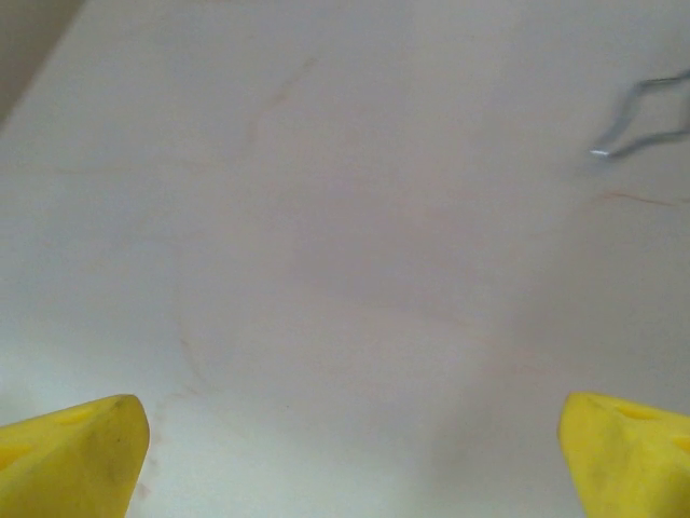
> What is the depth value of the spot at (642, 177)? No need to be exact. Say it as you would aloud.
Twenty-five centimetres
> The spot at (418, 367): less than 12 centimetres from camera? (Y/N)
N
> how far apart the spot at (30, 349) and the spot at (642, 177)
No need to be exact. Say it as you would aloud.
Thirty-seven centimetres
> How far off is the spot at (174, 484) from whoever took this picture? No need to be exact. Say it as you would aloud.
Twenty-one centimetres
